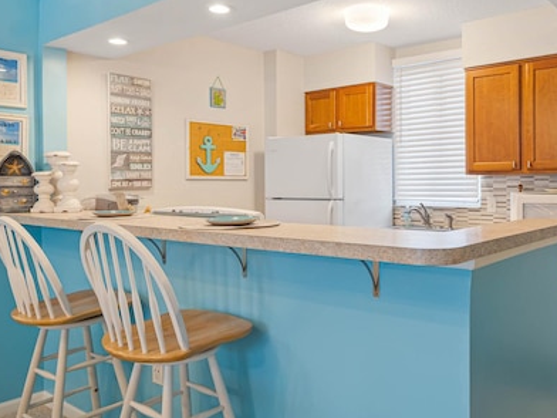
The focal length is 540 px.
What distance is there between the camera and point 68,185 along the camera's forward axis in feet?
10.3

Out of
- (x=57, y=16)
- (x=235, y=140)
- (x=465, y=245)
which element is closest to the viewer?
(x=465, y=245)

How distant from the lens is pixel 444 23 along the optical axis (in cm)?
384

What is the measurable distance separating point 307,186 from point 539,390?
2555 mm

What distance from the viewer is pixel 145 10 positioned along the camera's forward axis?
8.75 feet

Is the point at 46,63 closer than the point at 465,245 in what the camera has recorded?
No

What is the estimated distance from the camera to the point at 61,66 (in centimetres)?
339

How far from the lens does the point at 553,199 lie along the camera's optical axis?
3298 mm

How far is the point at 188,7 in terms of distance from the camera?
2608 mm

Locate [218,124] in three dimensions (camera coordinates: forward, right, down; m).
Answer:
(4.43, -0.46, -0.66)

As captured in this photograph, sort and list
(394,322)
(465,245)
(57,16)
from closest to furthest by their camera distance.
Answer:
1. (465,245)
2. (394,322)
3. (57,16)

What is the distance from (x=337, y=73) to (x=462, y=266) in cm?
350

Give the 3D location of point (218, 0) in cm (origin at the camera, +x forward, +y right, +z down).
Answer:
(249, -26, -92)

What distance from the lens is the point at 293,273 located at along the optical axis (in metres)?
1.82

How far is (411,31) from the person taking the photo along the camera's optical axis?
4.08 metres

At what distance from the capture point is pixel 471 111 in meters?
3.69

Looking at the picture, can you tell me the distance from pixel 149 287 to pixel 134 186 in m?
2.34

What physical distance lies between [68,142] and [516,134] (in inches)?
111

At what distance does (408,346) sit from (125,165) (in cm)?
278

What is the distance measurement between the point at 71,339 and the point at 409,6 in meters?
2.83

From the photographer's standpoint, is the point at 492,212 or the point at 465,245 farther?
the point at 492,212

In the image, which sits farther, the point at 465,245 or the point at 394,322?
the point at 394,322

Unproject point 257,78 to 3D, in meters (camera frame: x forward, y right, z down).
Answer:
(4.74, -0.16, -1.10)
